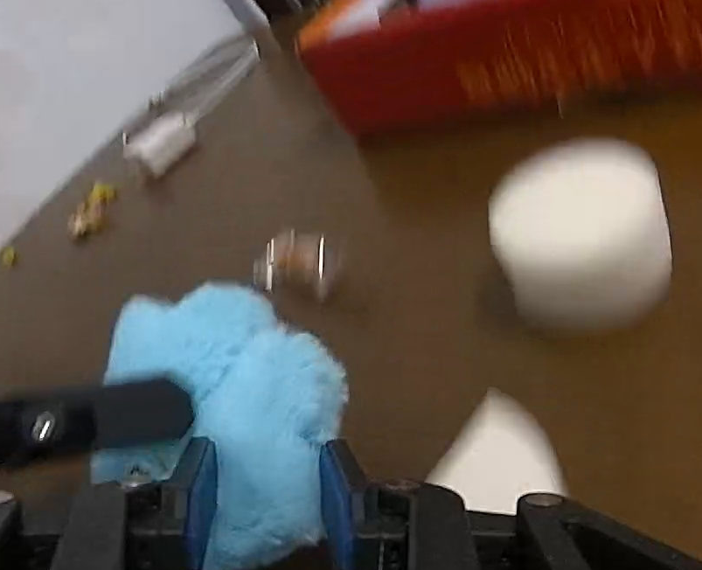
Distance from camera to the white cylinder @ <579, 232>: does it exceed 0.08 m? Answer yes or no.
yes
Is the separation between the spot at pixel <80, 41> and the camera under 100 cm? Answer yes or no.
yes
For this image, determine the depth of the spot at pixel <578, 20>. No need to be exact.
26 cm
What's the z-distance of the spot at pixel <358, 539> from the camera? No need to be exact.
9 cm
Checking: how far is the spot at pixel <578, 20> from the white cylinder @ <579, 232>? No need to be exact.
13 cm
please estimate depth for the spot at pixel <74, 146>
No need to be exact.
73 cm
